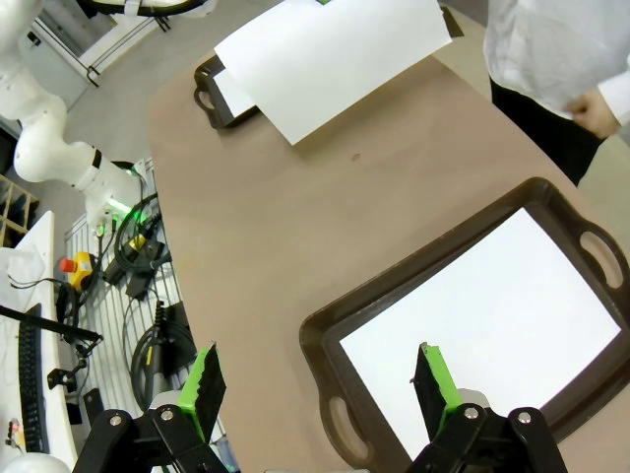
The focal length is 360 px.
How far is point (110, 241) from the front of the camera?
830 mm

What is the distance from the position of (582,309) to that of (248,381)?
447 millimetres

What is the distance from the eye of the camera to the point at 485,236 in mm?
420

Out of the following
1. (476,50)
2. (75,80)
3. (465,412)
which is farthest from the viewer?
(75,80)

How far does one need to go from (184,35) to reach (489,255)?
3576 millimetres

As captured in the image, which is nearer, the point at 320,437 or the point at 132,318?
the point at 320,437

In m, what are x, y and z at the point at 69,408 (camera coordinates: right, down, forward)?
(-0.676, 0.441, 0.728)

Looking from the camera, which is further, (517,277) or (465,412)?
(517,277)

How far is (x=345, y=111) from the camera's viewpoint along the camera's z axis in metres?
0.587

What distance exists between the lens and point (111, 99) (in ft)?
9.597

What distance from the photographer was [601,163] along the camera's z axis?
1.144 m

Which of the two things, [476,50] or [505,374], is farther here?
[476,50]

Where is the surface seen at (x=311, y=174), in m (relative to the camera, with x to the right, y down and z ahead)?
(-0.008, -0.114, 0.558)

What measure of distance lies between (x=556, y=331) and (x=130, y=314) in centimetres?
85.1

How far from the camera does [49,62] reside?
111.26 inches

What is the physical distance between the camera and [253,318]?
19.54 inches

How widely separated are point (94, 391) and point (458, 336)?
33.11 inches

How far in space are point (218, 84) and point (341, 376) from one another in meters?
0.689

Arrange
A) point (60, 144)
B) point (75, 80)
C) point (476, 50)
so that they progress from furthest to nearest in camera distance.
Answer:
point (75, 80) → point (476, 50) → point (60, 144)

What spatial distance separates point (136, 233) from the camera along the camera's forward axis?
812 mm

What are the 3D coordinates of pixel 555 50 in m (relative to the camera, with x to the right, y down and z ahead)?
(0.415, -0.340, 0.448)

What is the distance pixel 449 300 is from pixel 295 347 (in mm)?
207

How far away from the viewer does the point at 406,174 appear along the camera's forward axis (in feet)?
1.640
